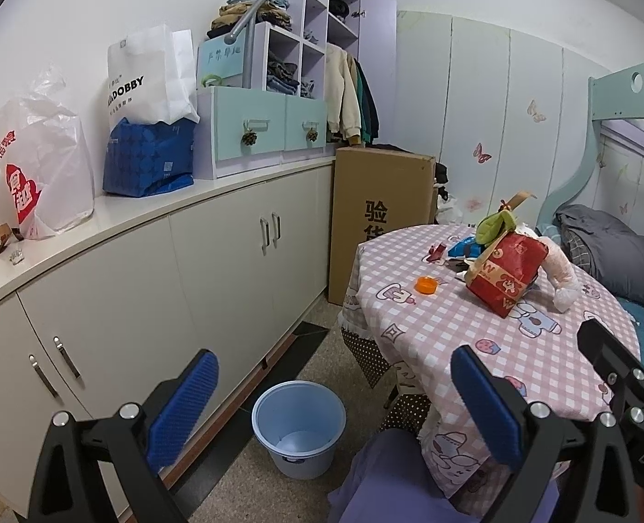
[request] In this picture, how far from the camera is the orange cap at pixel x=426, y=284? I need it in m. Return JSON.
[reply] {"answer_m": 0.392}
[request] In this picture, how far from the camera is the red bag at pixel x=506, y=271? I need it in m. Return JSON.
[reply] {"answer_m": 0.325}
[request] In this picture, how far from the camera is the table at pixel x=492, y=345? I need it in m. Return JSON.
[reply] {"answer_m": 0.277}
